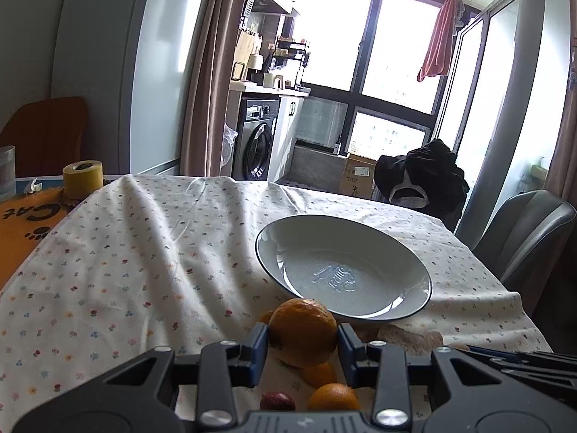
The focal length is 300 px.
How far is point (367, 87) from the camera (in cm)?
243.7
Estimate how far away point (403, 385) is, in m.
0.07
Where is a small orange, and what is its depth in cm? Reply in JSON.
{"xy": [322, 374], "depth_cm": 21.8}
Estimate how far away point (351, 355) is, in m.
0.11
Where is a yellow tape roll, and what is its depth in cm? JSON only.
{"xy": [82, 177], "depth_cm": 39.3}
